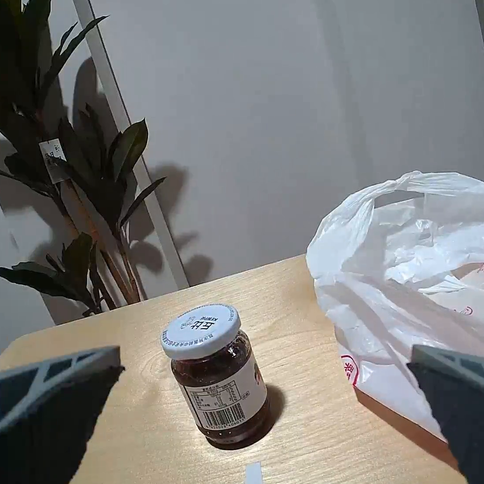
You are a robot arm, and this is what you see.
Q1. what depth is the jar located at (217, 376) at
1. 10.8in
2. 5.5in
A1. 1.

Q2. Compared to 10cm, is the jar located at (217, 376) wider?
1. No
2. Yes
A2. 1.

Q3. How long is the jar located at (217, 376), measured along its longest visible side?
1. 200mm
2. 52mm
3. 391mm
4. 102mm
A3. 4.

